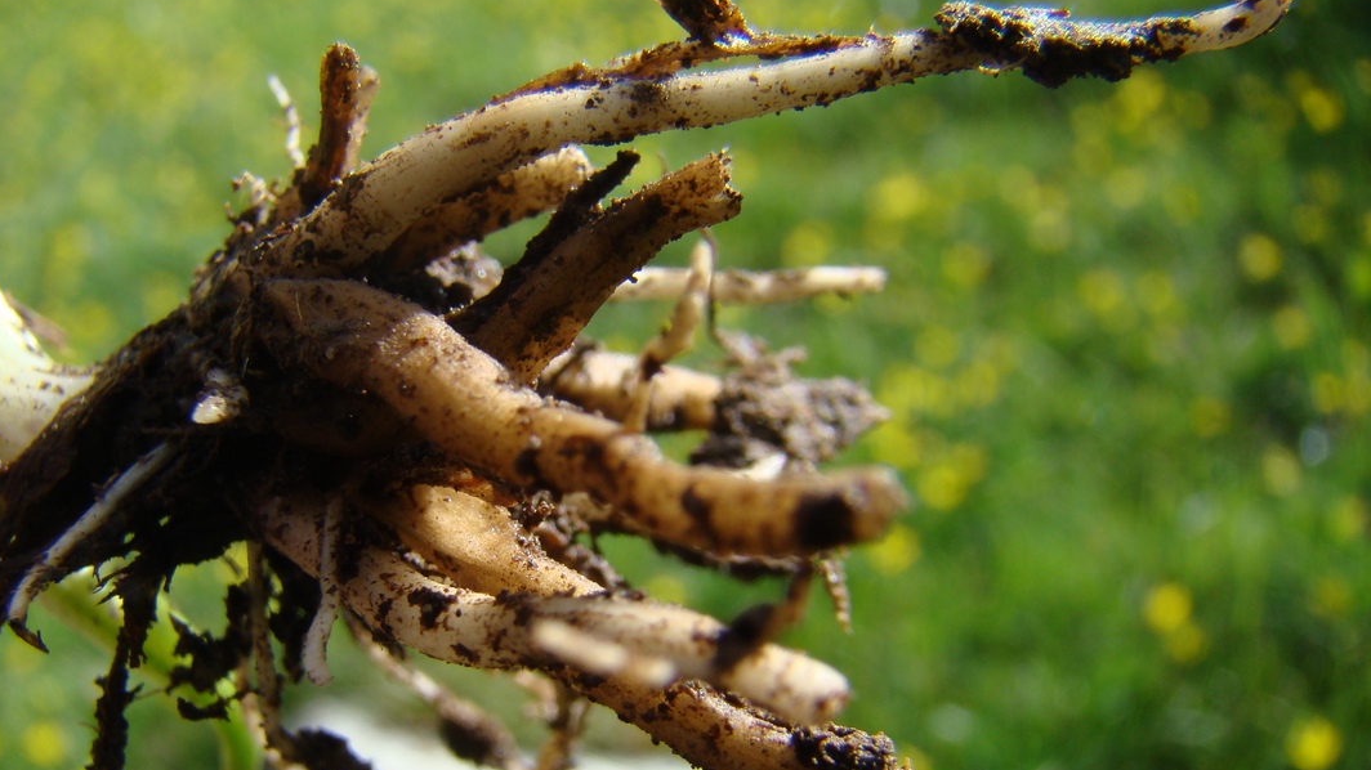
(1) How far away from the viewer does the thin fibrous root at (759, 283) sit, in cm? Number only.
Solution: 9.5
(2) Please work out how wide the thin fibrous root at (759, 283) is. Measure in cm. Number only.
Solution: 0.2
